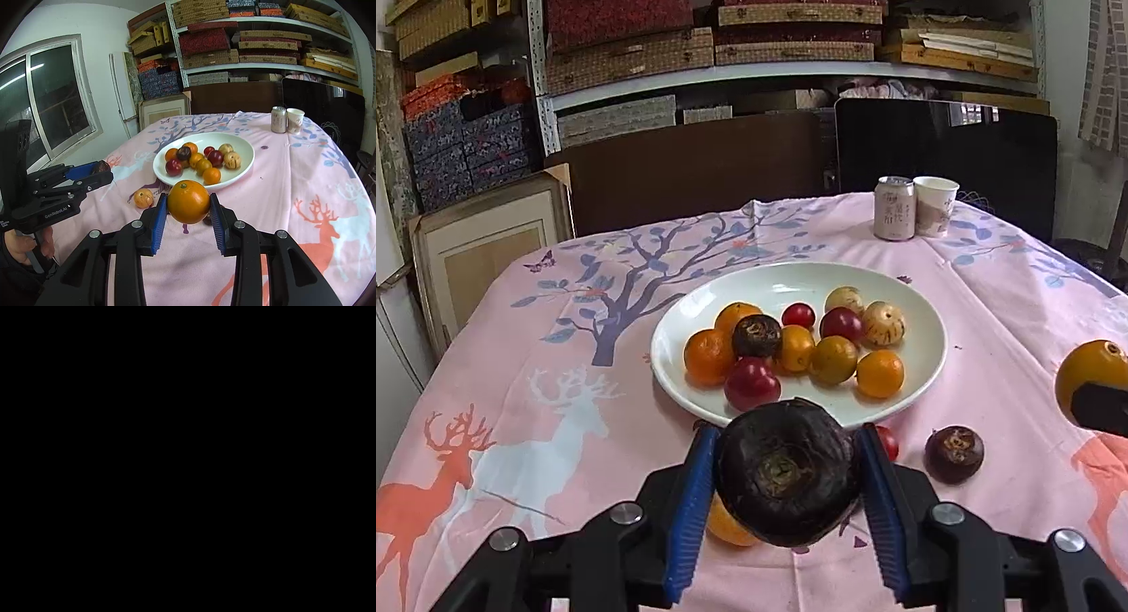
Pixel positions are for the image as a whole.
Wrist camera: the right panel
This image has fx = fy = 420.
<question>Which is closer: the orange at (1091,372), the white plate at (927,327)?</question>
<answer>The orange</answer>
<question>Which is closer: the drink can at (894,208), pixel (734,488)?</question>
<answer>Pixel (734,488)</answer>
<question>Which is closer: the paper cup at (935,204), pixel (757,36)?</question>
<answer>The paper cup at (935,204)</answer>
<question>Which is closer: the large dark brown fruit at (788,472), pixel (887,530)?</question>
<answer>Pixel (887,530)</answer>
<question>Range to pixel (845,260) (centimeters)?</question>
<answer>55.0 centimeters</answer>
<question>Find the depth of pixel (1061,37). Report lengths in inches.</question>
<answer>43.2 inches</answer>
